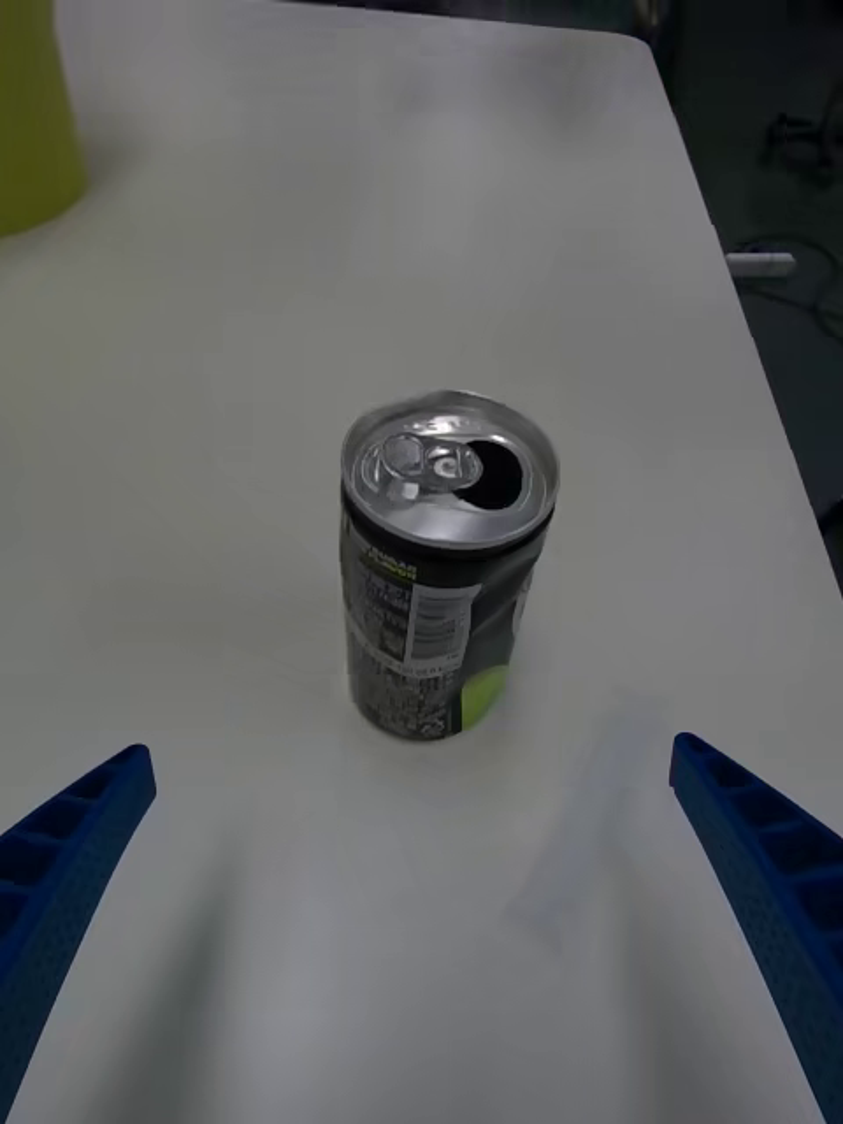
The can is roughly 0.049 m across.
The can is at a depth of 0.153 m.
